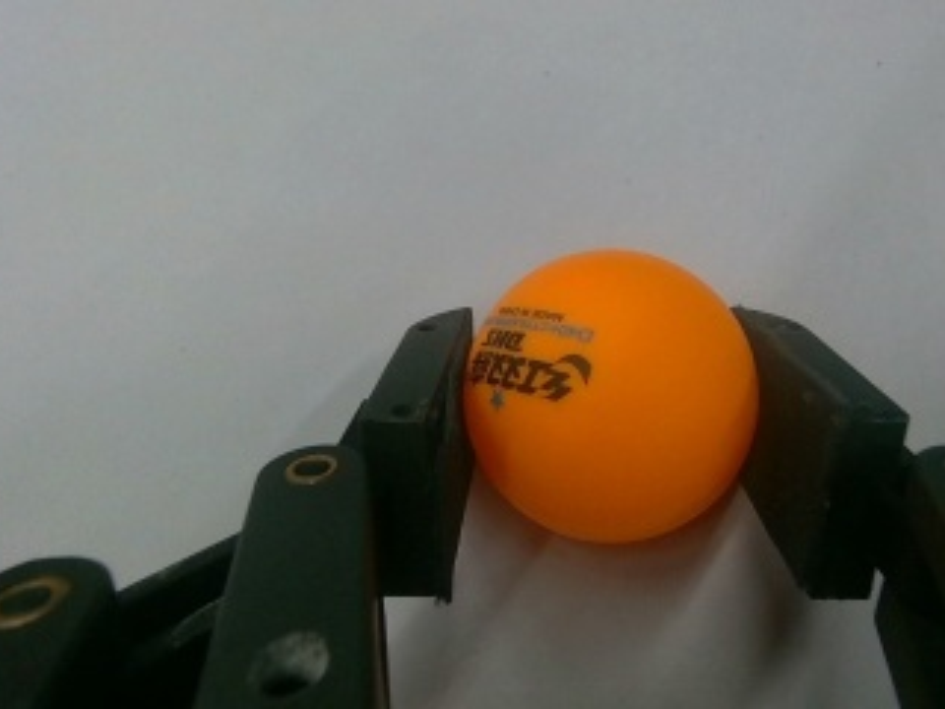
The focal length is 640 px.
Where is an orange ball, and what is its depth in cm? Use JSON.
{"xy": [609, 376], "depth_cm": 6.4}
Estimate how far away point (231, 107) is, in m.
0.148
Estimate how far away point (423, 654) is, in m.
0.093
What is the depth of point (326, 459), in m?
0.072
